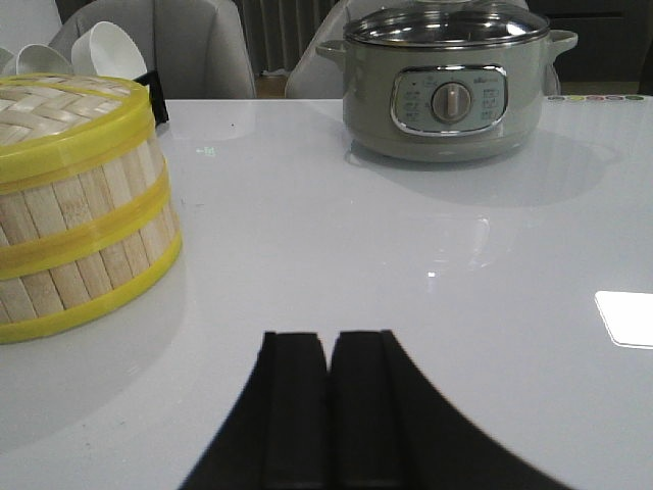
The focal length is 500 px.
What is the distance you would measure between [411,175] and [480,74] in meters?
0.130

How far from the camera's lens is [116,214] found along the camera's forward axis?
14.90 inches

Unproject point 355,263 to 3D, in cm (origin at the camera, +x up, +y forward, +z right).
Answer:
(-2.6, 42.7, 2.8)

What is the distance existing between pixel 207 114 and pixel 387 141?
1.204ft

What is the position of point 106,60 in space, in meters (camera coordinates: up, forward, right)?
(0.246, 0.723, -0.309)

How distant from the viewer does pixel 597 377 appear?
311 millimetres

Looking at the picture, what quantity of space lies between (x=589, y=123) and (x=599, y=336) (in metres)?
0.453

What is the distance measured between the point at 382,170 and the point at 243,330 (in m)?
0.300

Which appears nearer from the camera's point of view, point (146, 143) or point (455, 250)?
point (146, 143)

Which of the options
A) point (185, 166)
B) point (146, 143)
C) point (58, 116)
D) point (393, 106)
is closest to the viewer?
point (58, 116)

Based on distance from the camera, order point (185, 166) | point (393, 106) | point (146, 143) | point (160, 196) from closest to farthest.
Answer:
point (146, 143) → point (160, 196) → point (393, 106) → point (185, 166)

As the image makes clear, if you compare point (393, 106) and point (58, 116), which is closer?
point (58, 116)

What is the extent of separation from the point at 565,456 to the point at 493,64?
1.262 feet

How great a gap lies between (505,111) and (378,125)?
0.137 metres

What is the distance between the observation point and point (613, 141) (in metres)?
0.636

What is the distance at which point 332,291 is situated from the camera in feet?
1.300

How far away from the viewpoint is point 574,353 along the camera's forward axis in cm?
32.7

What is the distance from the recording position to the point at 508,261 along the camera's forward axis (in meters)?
0.418

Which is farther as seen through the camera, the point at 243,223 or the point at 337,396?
the point at 243,223

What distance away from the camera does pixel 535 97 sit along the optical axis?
0.567 m

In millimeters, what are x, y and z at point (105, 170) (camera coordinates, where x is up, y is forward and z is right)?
(45, 361, -155)

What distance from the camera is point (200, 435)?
29.4 cm

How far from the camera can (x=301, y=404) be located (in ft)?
0.289
